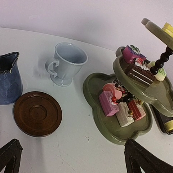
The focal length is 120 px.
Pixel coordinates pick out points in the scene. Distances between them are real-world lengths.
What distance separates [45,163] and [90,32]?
54.3 centimetres

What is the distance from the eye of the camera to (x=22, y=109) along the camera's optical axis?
0.236m

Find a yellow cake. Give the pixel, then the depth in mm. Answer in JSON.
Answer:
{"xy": [172, 124], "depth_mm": 409}

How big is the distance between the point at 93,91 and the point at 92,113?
2.97 inches

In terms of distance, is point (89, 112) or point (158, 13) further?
point (158, 13)

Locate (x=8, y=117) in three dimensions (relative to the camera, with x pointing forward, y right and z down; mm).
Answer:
(217, -165, 68)

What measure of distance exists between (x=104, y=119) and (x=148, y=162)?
0.267 meters

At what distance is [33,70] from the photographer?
329mm

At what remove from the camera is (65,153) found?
229 mm

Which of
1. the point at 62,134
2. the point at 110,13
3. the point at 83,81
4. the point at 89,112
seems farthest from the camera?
the point at 110,13

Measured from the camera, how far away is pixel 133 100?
1.273 ft

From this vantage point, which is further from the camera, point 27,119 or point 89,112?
point 89,112

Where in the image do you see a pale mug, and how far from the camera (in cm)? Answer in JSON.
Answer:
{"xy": [66, 63], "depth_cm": 26.8}

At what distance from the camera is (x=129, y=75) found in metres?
0.260

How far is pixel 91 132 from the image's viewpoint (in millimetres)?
289

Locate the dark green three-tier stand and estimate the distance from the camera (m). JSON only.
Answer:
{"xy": [109, 127], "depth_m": 0.316}

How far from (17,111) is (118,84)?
282 mm

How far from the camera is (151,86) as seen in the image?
284 millimetres

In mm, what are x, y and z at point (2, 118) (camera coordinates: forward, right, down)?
(209, -176, 68)

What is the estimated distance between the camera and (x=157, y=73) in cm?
29.0
